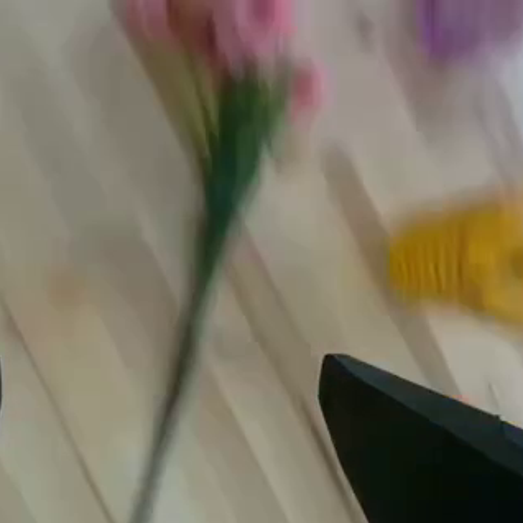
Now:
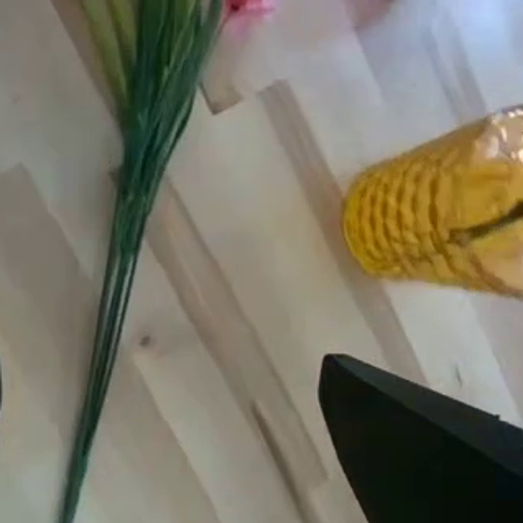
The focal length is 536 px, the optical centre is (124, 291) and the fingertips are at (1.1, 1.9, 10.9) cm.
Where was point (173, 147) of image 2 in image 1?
[247, 204]
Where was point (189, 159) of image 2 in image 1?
[262, 213]
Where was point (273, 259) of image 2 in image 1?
[327, 291]
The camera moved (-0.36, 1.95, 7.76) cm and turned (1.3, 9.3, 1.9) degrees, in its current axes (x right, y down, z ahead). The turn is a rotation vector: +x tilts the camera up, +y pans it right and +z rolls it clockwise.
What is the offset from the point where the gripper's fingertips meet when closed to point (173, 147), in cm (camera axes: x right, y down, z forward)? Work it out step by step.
Match in image 1: (247, 204)
Lens distortion: small
With the camera's turn undone = (247, 204) rotated by (-1.3, -9.3, -1.9) degrees = (155, 216)
Disparity in y = 216 − 147 = 69 px
Pixels from centre = 216 − 291 = -75 px
Depth = (focal length × move down − pixels from centre × move ahead) ÷ disparity = (536 × 1.95 − (-75) × 7.76) ÷ 69 = (1045.2 − (-582)) ÷ 69 = 1627.2 ÷ 69 = 23.6 cm
Right of the camera = (x − centre x) × depth ÷ focal length = (173 − 124) × 23.6 ÷ 536 = 2.2 cm
Down from the camera = (y − centre y) × depth ÷ focal length = (147 − 291) × 23.6 ÷ 536 = -6.3 cm
From the fingertips = (right, down, depth) − fingertips = (2.2, -6.3, 23.6) − (1.1, 1.9, 10.9) = (1.1, -8.2, 12.7) cm
Between the fingers? no
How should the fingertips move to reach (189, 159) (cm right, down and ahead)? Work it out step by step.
Match in image 1: (262, 213)
Lens distortion: small
With the camera's turn undone = (262, 213) rotated by (-1.3, -9.3, -1.9) degrees = (170, 224)
Disparity in y = 224 − 159 = 65 px
Pixels from centre = 224 − 291 = -67 px
Depth = (focal length × move down − pixels from centre × move ahead) ÷ disparity = (536 × 1.95 − (-67) × 7.76) ÷ 65 = (1045.2 − (-519.92)) ÷ 65 = 1565.12 ÷ 65 = 24.1 cm
Right of the camera = (x − centre x) × depth ÷ focal length = (189 − 124) × 24.1 ÷ 536 = 2.9 cm
Down from the camera = (y − centre y) × depth ÷ focal length = (159 − 291) × 24.1 ÷ 536 = -5.9 cm
From the fingertips = (right, down, depth) − fingertips = (2.9, -5.9, 24.1) − (1.1, 1.9, 10.9) = (1.8, -7.8, 13.2) cm
Between the fingers? no
